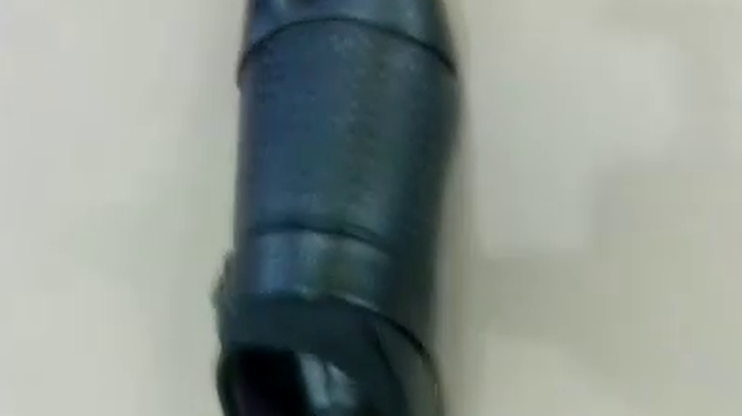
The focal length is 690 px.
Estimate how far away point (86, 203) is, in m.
0.335
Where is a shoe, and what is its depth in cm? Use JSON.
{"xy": [328, 384], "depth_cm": 20.8}
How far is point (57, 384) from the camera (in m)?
0.383
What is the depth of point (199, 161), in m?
0.304
